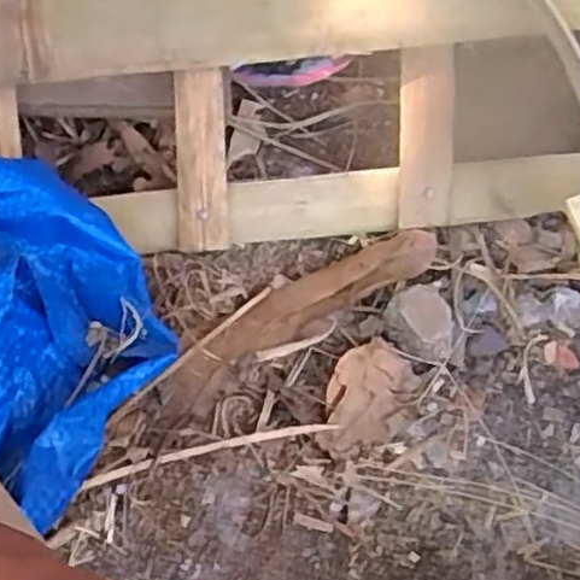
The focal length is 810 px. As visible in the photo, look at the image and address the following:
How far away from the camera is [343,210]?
0.415m

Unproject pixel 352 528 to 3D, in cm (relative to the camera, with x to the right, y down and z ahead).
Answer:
(2.7, 10.3, 34.6)

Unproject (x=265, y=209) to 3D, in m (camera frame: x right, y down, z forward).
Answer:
(-0.012, -0.041, 0.413)

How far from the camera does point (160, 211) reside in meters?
0.414

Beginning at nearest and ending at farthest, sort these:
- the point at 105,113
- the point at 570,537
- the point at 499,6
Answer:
the point at 570,537 → the point at 499,6 → the point at 105,113

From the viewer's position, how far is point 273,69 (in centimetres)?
47.0

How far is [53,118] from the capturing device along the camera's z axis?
45.3cm

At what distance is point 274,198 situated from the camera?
16.18 inches

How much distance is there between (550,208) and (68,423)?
26.1cm

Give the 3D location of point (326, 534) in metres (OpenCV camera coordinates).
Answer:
(0.016, 0.106, 0.346)

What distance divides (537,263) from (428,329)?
80 mm

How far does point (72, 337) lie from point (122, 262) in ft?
0.139

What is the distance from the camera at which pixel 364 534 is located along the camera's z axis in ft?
1.134

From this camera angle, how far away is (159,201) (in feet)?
1.358

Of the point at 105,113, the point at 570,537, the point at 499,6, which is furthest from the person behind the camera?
the point at 105,113

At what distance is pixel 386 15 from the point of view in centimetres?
38.4

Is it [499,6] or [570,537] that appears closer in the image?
[570,537]

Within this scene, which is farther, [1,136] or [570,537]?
[1,136]

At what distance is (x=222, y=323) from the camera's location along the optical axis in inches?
15.57

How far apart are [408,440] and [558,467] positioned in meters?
0.069

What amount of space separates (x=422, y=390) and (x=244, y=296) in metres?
0.099

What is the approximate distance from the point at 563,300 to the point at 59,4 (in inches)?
10.97
